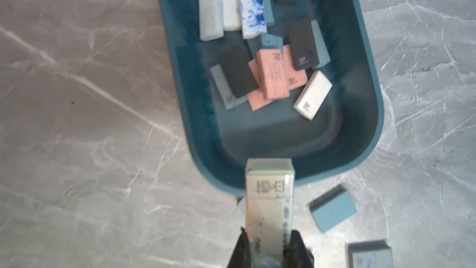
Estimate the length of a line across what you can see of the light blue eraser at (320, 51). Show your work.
Physical span ≈ 4.0 cm
Edge pixels: (319, 26), (322, 66)
Apparent span = √((322 - 319)² + (66 - 26)²) = 40 px
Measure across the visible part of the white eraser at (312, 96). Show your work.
Physical span ≈ 4.6 cm
Edge pixels: (301, 114), (325, 76)
Apparent span = √((325 - 301)² + (114 - 76)²) = 45 px
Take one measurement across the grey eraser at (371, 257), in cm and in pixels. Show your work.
Physical span ≈ 4.7 cm
Edge pixels: (348, 260), (392, 256)
Apparent span = √((392 - 348)² + (260 - 256)²) = 44 px
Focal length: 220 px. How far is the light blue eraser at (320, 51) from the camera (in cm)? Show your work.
Distance = focal length · physical span / apparent span = 220 · 4.0 / 40 = 22.0 cm
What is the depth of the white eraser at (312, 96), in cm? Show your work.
Distance = focal length · physical span / apparent span = 220 · 4.6 / 45 = 22.5 cm
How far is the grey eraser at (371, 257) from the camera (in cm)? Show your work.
Distance = focal length · physical span / apparent span = 220 · 4.7 / 44 = 23.5 cm
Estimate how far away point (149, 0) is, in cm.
24.3
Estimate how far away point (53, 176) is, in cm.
22.2
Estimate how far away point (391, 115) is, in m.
0.256
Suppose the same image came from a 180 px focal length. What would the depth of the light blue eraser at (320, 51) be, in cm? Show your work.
Distance = focal length · physical span / apparent span = 180 · 4.0 / 40 = 18.0 cm
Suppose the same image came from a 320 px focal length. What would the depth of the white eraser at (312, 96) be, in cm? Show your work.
Distance = focal length · physical span / apparent span = 320 · 4.6 / 45 = 32.7 cm
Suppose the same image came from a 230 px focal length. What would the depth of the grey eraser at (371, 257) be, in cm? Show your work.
Distance = focal length · physical span / apparent span = 230 · 4.7 / 44 = 24.6 cm
